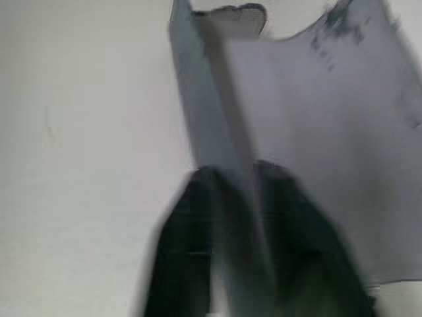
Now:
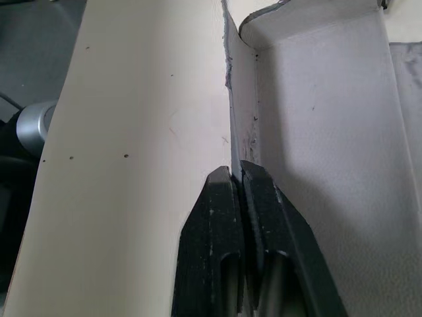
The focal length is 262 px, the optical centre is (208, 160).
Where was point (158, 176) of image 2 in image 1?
out of view
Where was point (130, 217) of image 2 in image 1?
out of view
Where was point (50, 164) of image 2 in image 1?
out of view
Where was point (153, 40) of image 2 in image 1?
out of view
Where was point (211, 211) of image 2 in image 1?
on the gripper
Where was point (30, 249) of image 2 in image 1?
out of view
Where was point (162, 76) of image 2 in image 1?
out of view
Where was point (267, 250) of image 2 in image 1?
on the gripper
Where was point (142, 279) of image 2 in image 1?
out of view
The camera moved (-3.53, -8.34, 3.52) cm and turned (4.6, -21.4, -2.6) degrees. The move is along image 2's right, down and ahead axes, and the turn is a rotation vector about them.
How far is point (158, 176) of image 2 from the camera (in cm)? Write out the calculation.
Match in image 1: out of view, so can't triangulate
Depth by eye ≈ 14.7 cm
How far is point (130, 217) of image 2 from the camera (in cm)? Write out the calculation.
Match in image 1: out of view, so can't triangulate
Depth by eye ≈ 14.0 cm
